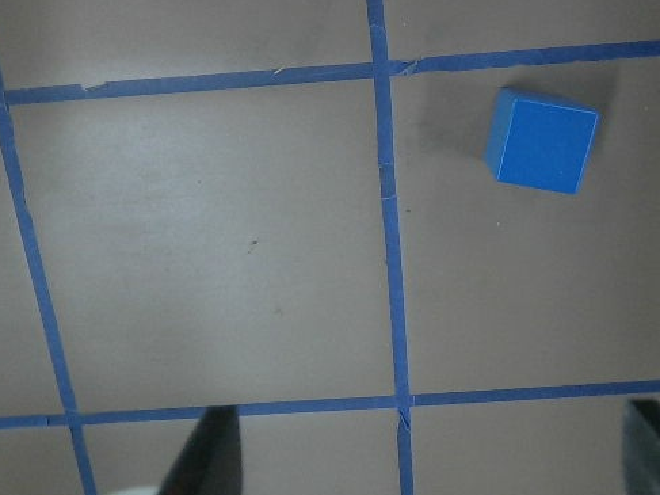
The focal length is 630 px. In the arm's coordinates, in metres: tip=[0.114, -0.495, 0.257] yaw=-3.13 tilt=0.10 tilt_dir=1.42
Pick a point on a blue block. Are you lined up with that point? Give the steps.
Blue block: at (542, 134)
Going straight down, the gripper lands at: (405, 195)
Offset right in the image ≈ 0.077 m
Offset up in the image ≈ 0.044 m
Image right, in the arm's axes = (cos(yaw), sin(yaw)) = (cos(-3.13), sin(-3.13)) = (-1.000, -0.012)
Image up, in the arm's axes = (-sin(yaw), cos(yaw)) = (0.012, -1.000)
Move = offset right × image right + offset up × image up = 0.077 × (-1.000, -0.012) + 0.044 × (0.012, -1.000) = (-0.076, -0.045) m
Goal = tip + move = (0.114, -0.495) + (-0.076, -0.045) = (0.038, -0.540) m
Distance to move = √((-0.076)² + (-0.045)²) = 0.088 m
Lined up (within 0.02 m)? 0.088 ≥ 0.02, so no
